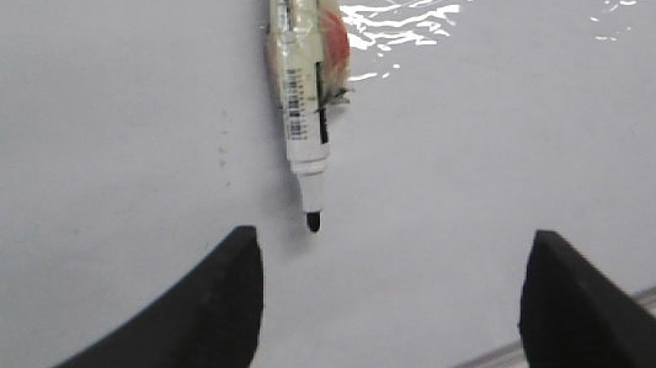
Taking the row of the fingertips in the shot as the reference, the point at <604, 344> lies below it.
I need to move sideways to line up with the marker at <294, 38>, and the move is 31 mm to the left.
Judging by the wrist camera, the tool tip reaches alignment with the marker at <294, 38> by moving up.
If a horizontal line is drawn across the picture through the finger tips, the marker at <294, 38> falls above it.
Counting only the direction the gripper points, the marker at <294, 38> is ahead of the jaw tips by 99 mm.
